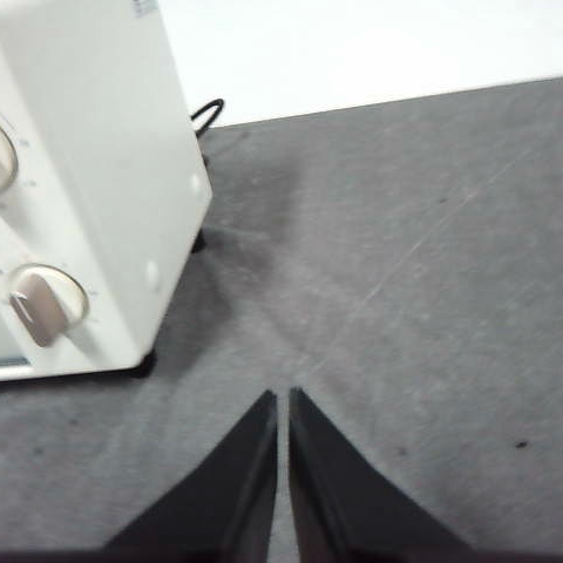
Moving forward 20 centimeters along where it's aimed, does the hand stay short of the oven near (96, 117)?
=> nope
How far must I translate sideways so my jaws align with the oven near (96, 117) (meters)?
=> I'd say 0.089 meters to the left.
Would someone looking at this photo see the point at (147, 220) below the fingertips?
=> Nope.
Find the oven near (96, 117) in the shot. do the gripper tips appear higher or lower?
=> In the shot, the gripper tips appear lower than the oven near (96, 117).
